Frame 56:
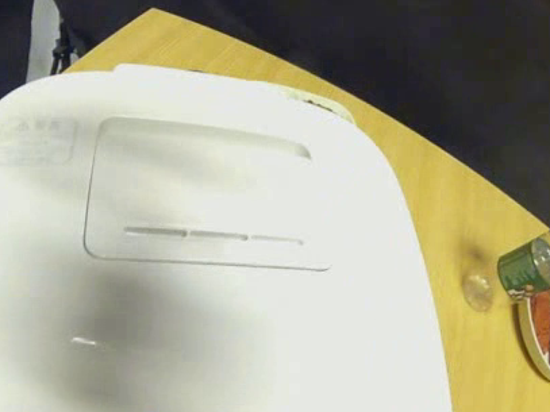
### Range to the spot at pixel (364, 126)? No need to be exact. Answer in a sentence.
It's 64 cm away.

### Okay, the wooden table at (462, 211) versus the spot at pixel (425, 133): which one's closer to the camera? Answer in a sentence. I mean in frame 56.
It looks like the wooden table at (462, 211) is nearer.

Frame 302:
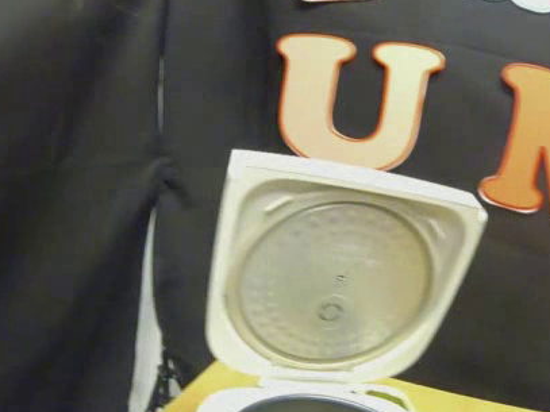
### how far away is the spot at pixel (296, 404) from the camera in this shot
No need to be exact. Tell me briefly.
43 cm or so.

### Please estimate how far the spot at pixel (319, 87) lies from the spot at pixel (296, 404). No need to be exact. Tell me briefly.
Looks like 74 cm.

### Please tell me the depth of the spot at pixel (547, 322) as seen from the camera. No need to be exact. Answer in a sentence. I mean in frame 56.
The spot at pixel (547, 322) sits about 51 cm away.

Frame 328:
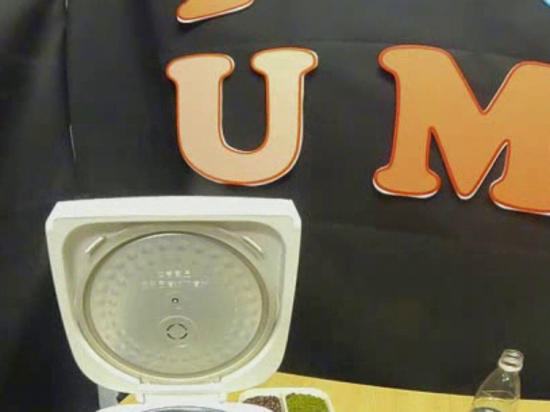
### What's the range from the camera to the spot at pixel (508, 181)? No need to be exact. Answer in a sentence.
The camera is 70 cm from the spot at pixel (508, 181).

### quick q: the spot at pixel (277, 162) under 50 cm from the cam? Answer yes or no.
No.

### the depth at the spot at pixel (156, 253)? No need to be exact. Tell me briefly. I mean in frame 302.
115 cm, roughly.

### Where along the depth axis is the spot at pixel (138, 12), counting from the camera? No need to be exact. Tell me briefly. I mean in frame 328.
About 98 cm from the camera.

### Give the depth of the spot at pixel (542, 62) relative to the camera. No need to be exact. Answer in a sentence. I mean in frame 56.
The depth is 51 cm.

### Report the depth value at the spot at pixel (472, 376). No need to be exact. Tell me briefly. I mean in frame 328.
About 75 cm from the camera.

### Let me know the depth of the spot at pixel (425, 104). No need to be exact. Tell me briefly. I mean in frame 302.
Roughly 81 cm.

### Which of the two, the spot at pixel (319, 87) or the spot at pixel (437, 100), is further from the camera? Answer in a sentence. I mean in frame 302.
I think the spot at pixel (319, 87).

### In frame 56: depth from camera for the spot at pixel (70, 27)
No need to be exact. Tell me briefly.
89 cm, roughly.

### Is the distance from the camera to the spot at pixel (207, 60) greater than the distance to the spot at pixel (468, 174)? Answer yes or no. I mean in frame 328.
Yes.

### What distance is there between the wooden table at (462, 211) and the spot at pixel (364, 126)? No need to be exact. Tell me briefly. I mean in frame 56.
About 21 cm.

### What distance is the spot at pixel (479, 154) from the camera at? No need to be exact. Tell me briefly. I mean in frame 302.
76 cm or so.

